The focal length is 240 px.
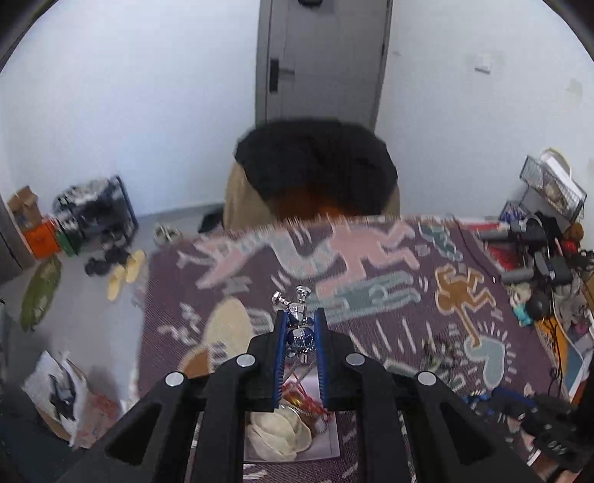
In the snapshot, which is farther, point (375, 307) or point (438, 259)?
point (438, 259)

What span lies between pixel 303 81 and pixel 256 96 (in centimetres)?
31.9

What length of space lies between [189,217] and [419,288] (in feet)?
5.517

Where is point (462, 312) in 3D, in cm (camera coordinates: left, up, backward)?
(-31.6, -13.1, -35.3)

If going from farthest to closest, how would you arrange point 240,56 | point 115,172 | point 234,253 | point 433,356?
1. point 115,172
2. point 240,56
3. point 234,253
4. point 433,356

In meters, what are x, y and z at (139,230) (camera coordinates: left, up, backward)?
(1.245, 0.108, -1.563)

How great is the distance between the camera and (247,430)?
0.190m

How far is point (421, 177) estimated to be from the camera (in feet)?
4.043

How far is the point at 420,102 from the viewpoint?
107.8 cm

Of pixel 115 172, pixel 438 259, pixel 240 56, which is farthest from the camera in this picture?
pixel 115 172

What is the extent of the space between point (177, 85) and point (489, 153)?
5.667 ft

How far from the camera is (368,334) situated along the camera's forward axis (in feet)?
1.067

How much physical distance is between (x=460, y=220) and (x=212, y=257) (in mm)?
694

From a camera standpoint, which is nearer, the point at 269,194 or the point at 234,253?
the point at 234,253

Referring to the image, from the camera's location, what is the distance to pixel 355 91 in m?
1.395

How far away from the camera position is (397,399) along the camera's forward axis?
0.190 feet

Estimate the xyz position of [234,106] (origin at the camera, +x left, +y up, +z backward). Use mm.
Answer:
(403, 875, -1305)

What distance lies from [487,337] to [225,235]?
551 millimetres

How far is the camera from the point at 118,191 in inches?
52.18

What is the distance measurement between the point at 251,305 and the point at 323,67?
1.551 metres

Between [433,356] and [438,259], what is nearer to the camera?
[433,356]

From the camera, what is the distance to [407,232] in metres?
0.502

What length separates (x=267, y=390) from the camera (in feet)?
0.217
